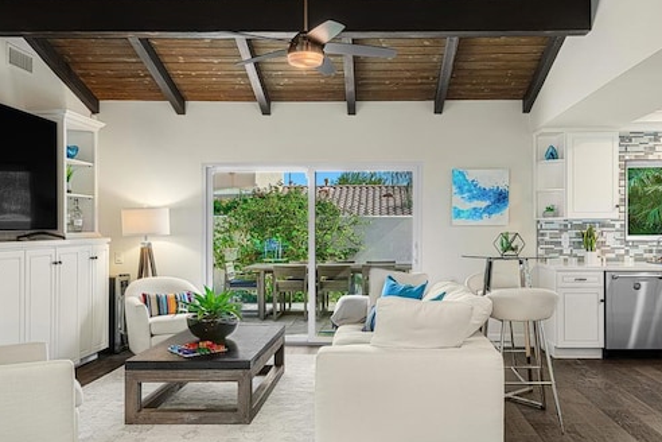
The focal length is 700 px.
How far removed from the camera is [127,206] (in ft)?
24.8

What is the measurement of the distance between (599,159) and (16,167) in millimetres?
5442

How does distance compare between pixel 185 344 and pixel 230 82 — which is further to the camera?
pixel 230 82

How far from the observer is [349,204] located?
761 cm

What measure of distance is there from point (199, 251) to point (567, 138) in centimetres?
399

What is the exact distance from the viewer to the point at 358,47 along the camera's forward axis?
4767mm

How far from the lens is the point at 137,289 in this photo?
21.8 ft

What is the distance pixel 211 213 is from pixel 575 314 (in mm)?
3874

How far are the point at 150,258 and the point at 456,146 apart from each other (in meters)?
3.46

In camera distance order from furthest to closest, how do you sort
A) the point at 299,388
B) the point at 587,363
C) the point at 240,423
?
the point at 587,363
the point at 299,388
the point at 240,423

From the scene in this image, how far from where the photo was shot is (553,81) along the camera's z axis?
6.53 meters

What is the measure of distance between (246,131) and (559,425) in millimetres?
4464

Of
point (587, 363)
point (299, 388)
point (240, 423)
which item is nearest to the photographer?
point (240, 423)

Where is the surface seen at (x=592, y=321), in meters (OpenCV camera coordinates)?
(2.50, 0.96, 6.79)

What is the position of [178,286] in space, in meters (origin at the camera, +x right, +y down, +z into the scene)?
(-1.48, 0.63, 6.73)

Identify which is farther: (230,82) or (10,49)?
(230,82)

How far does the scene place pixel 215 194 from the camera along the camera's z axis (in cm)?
769

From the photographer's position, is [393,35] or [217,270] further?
[217,270]

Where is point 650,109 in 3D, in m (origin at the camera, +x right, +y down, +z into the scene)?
(2.69, -0.94, 5.99)

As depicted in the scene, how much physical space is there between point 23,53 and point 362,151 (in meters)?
3.46

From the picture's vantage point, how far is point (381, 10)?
5459 millimetres

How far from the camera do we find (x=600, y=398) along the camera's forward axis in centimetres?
527

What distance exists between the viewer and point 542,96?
22.8ft
